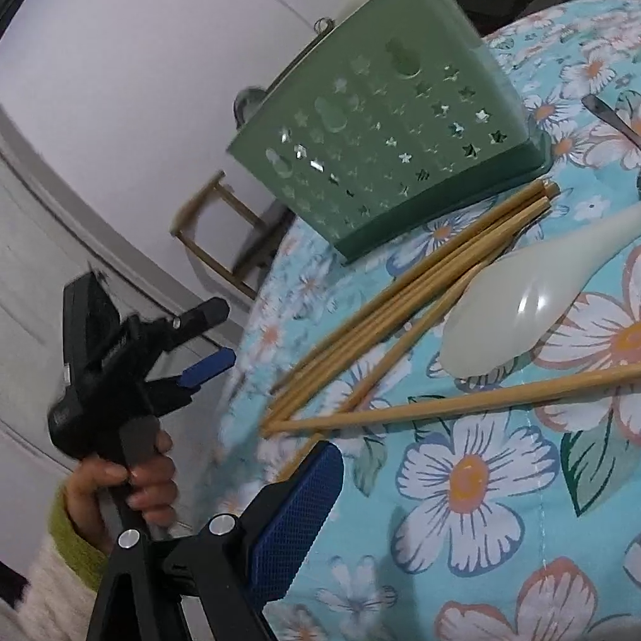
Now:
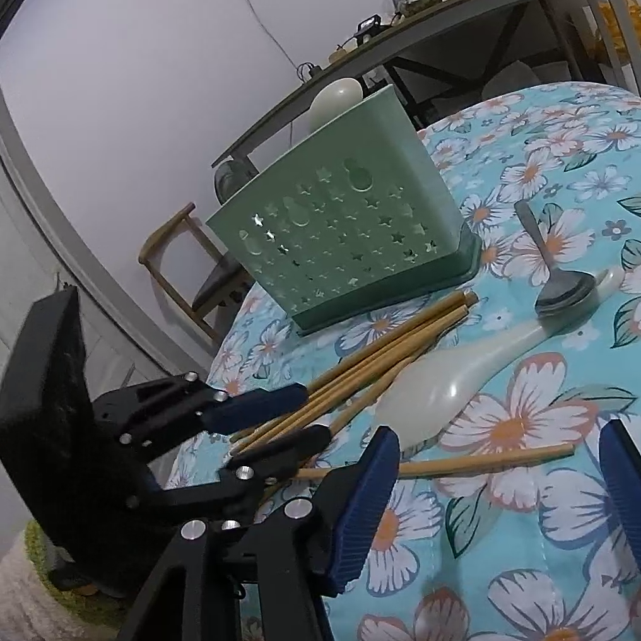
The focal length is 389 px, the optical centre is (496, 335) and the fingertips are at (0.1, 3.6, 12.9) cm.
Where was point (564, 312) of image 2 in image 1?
out of view
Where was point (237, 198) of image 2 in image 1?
[260, 113]
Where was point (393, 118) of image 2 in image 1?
out of view
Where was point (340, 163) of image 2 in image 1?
[380, 48]
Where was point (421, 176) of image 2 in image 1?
[479, 56]
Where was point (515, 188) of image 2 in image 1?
[580, 84]
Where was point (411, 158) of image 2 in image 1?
[466, 36]
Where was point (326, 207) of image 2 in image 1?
[366, 104]
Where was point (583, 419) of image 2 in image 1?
out of view
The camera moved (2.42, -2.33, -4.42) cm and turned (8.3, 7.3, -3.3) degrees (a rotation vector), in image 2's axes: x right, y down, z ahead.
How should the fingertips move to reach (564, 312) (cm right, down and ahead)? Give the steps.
In image 1: out of view, so can't triangulate
Estimated depth ≈ 20.7 cm
Right of the camera = (x - centre x) · depth / focal length = (564 - 496) · 20.7 / 389 = 3.6 cm
Down from the camera = (y - centre y) · depth / focal length = (312 - 335) · 20.7 / 389 = -1.2 cm
From the fingertips = (right, down, depth) - fingertips = (3.6, -1.2, 20.7) - (0.1, 3.6, 12.9) = (3.5, -4.8, 7.8) cm
Would the fingertips close on that exact spot? no
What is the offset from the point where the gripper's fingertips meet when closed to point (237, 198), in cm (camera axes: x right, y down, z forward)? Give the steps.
In image 1: (260, 113)
Lens distortion: too large to triangulate
Estimated depth ≈ 22.5 cm
Right of the camera ≈ -19.0 cm
Down from the camera ≈ -10.1 cm
From the fingertips = (right, down, depth) - fingertips = (-19.0, -10.1, 22.5) - (0.1, 3.6, 12.9) = (-19.1, -13.7, 9.6) cm
Would the fingertips close on that exact spot? no
